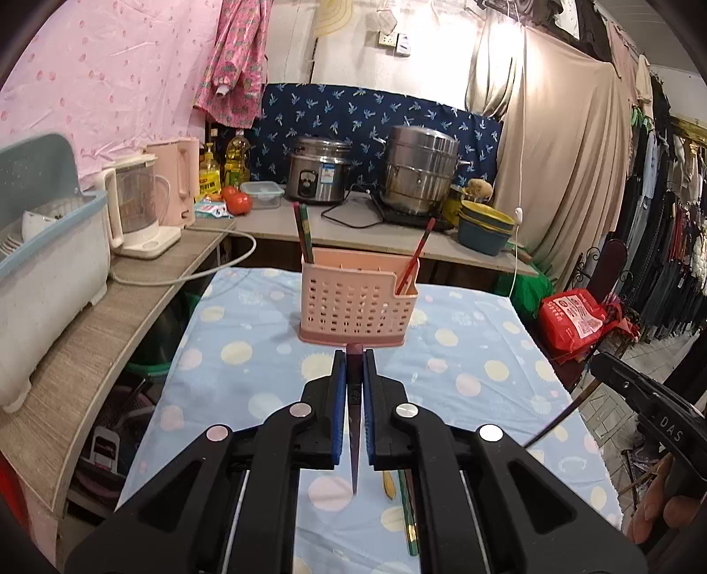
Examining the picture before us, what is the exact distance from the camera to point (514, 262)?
2.972 ft

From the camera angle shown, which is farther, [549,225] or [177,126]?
[549,225]

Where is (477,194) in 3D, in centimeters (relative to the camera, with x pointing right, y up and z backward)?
(52.5, 38.9, -102.6)

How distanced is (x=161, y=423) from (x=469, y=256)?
91.3 centimetres

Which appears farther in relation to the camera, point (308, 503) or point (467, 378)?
point (467, 378)

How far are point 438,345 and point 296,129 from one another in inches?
43.91

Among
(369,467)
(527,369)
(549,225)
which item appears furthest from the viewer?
(549,225)

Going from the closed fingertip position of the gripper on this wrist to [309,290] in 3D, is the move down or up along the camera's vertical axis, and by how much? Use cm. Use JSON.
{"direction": "up", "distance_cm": 2.9}

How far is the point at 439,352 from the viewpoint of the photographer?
1.536 ft

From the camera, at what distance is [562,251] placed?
1144 millimetres

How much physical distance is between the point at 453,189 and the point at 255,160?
3.110ft

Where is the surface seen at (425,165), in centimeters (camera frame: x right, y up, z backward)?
(24.7, 41.8, -85.3)

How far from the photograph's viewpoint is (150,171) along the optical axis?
0.431 meters

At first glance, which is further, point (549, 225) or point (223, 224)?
point (549, 225)

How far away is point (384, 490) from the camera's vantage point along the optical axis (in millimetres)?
248

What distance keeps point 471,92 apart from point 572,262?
1049 mm

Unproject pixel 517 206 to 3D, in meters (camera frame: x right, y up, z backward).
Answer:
(0.810, 0.398, -1.133)

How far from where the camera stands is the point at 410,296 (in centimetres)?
42.1

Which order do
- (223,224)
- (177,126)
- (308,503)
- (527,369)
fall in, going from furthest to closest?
1. (177,126)
2. (223,224)
3. (527,369)
4. (308,503)

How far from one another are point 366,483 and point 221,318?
0.372m

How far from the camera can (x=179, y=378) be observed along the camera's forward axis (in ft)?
1.082

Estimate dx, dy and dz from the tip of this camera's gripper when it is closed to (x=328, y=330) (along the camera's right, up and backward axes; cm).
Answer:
(-4.0, -3.8, -30.9)

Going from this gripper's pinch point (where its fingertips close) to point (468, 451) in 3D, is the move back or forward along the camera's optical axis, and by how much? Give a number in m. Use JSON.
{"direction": "back", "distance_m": 0.070}

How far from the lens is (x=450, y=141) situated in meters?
0.815

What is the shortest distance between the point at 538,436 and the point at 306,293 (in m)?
0.440

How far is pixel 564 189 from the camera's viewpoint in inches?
39.64

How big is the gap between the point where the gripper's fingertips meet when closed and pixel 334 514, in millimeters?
228
